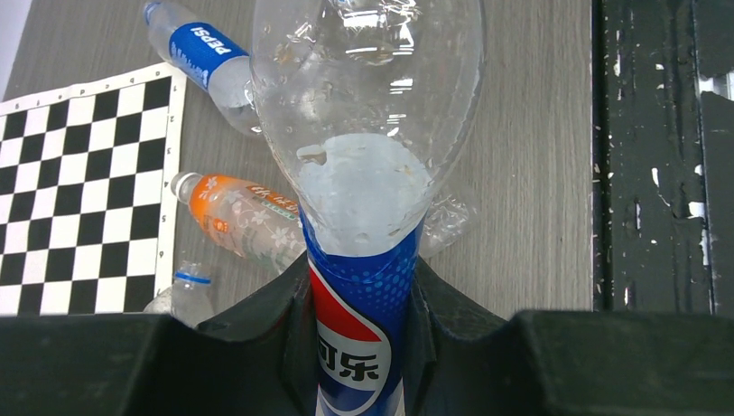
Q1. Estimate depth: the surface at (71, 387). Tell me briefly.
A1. The surface at (71, 387) has a depth from the camera of 1.2 inches.

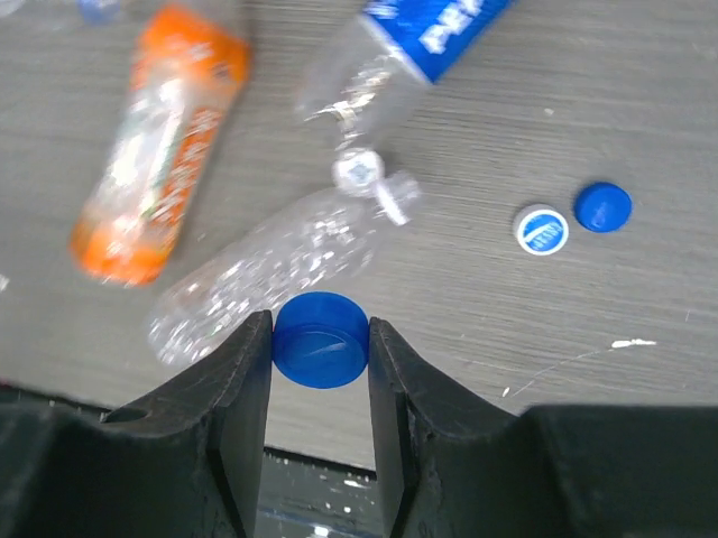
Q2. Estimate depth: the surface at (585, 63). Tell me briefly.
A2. The surface at (585, 63) has a depth from the camera of 11.4 inches.

